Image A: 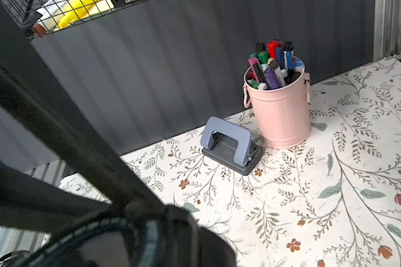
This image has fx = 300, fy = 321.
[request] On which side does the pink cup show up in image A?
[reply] Right.
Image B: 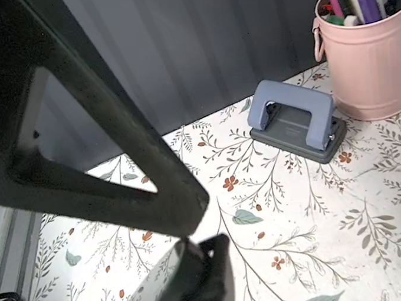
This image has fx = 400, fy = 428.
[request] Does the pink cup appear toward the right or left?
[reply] Right.
